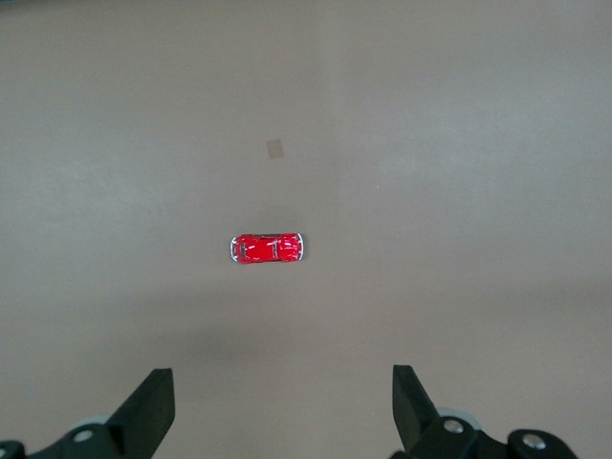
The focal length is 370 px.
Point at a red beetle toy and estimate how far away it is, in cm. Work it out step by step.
Location: (268, 247)
Edges: (229, 249), (303, 247)
Apparent size = √((303 − 229)² + (249 − 247)²) = 74 px
Actual size ≈ 12.1 cm
Distance = focal length × actual size ÷ apparent size = 370 × 12.1 ÷ 74 = 60.5 cm
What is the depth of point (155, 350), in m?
0.626
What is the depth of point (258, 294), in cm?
61.6
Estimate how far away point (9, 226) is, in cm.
61.7
